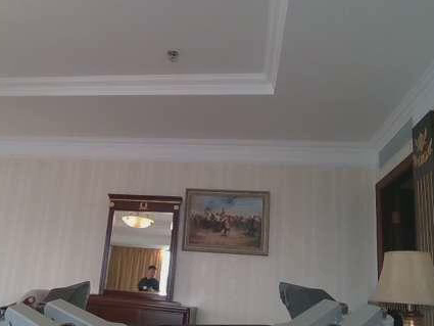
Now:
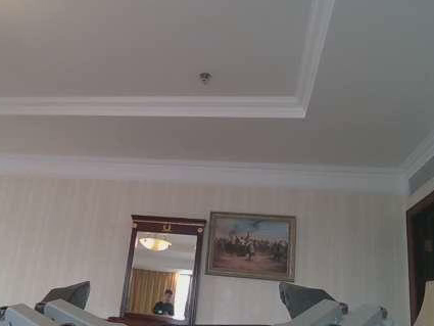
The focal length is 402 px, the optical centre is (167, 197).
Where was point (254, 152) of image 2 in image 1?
[228, 129]
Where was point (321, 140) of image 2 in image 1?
[291, 116]
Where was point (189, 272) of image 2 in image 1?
[166, 248]
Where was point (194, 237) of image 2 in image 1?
[170, 214]
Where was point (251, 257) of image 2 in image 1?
[226, 232]
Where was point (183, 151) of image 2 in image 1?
[157, 130]
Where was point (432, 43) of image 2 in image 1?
[390, 19]
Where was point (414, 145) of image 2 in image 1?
[382, 120]
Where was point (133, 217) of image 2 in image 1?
[110, 196]
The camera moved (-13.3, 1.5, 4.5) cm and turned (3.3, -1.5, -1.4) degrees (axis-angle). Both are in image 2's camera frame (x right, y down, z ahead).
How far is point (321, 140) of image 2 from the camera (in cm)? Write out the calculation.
In image 1: (291, 116)
Lens distortion: small
Corrected for the turn = (291, 116) rotated by (-3.3, 1.5, 1.4) degrees = (303, 142)
Parallax in x = 303 - 321 = -18 px
Pixels from centre = 303 - 167 = 136 px
Depth = (focal length * move right - pixels from centre * move ahead) / parallax = (402 * (-13.3) - 136 * 4.5) / (-18) = (-5346.6 - 612) / (-18) = -5958.6 / (-18) = 331.0 cm
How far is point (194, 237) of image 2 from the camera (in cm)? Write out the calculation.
In image 1: (170, 214)
Lens distortion: small
Corrected for the turn = (170, 214) rotated by (-3.3, 1.5, 1.4) degrees = (180, 237)
Parallax in x = 180 - 194 = -14 px
Pixels from centre = 180 - 167 = 13 px
Depth = (focal length * move right - pixels from centre * move ahead) / parallax = (402 * (-13.3) - 13 * 4.5) / (-14) = (-5346.6 - 58.5) / (-14) = -5405.1 / (-14) = 386.1 cm
